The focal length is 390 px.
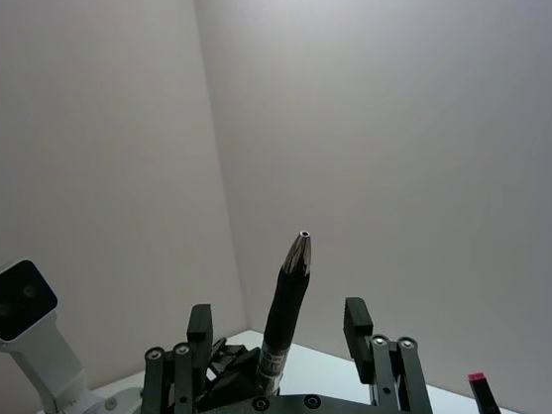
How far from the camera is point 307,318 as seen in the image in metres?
0.80

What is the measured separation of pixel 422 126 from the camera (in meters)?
0.56

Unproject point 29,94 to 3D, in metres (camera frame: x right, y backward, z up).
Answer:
(-0.439, -0.676, 0.200)

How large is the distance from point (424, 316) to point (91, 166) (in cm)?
64.7

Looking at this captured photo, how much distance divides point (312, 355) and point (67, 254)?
502 millimetres

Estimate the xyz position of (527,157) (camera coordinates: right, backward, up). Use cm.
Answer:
(29.8, -46.4, 5.8)

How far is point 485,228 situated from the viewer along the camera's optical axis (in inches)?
20.33

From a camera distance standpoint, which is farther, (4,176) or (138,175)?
(138,175)

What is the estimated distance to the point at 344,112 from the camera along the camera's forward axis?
2.127ft

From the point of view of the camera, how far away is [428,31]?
0.52m

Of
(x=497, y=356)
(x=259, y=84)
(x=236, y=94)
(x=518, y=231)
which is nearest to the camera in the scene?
(x=518, y=231)

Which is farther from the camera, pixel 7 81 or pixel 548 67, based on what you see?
pixel 7 81

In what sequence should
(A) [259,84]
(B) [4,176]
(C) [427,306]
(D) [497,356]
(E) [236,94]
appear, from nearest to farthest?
1. (D) [497,356]
2. (C) [427,306]
3. (B) [4,176]
4. (A) [259,84]
5. (E) [236,94]

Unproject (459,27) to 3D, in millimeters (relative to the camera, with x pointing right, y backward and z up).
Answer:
(232, -491, 228)

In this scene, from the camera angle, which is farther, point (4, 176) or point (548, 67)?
point (4, 176)

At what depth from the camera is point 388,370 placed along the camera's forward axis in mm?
130

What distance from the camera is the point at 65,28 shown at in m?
0.71

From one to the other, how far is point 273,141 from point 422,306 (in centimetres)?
41.3

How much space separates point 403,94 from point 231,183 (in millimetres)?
479

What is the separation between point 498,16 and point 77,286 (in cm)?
78.4

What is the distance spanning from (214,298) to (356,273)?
0.36 m

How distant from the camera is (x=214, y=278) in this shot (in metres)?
0.89

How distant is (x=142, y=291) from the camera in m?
0.80
